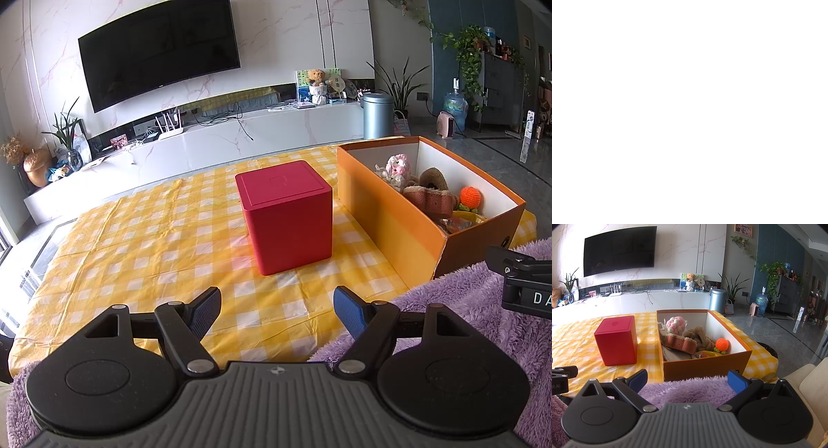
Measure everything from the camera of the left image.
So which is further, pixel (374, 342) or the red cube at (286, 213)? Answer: red cube at (286, 213)
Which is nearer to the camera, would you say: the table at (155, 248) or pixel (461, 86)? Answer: table at (155, 248)
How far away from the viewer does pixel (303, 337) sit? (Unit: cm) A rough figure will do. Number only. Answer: 29
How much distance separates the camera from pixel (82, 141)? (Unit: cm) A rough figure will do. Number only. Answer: 162
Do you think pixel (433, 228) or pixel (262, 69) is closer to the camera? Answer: pixel (433, 228)
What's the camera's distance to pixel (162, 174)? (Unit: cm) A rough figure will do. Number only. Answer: 179
